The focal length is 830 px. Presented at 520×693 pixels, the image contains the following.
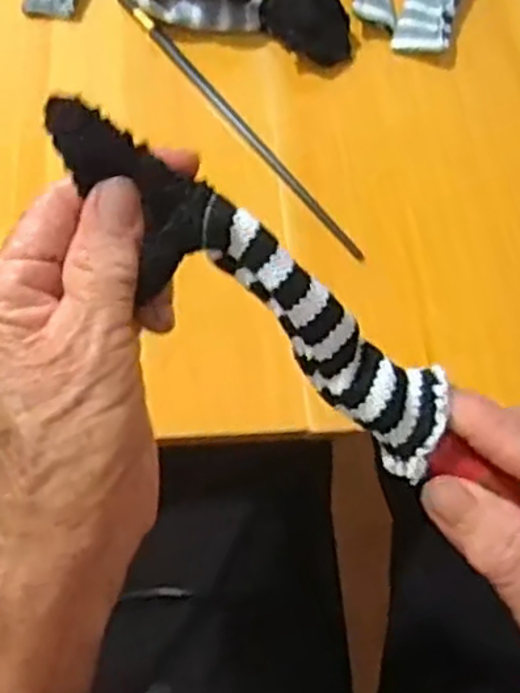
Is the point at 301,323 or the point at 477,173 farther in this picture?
the point at 477,173

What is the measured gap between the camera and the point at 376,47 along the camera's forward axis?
0.507 metres

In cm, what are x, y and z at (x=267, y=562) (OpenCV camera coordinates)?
(0.3, 12.3, 49.6)

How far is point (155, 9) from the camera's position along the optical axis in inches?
19.32

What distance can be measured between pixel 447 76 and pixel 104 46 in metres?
0.214

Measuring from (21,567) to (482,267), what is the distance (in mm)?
292

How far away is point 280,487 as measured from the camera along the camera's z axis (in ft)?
1.628

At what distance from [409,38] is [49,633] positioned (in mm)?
402

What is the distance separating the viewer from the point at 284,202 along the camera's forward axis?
0.458m

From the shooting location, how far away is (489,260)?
447mm

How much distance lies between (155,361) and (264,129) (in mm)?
156

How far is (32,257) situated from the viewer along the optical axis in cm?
25.8

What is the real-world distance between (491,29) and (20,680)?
0.458 meters

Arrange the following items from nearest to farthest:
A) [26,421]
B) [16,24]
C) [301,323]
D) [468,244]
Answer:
[26,421] < [301,323] < [468,244] < [16,24]

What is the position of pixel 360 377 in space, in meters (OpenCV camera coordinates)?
(0.033, 0.010, 0.281)

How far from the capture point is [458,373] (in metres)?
0.425

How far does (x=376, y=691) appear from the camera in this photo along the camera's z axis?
49.6cm

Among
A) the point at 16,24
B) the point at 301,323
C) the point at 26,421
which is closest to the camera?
the point at 26,421

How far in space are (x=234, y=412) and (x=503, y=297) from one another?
0.151m

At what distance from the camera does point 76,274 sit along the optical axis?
0.844ft

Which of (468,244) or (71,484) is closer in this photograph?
(71,484)

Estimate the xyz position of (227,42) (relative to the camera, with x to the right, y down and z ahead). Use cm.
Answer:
(-2.0, -19.1, 50.6)

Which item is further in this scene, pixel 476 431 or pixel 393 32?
pixel 393 32
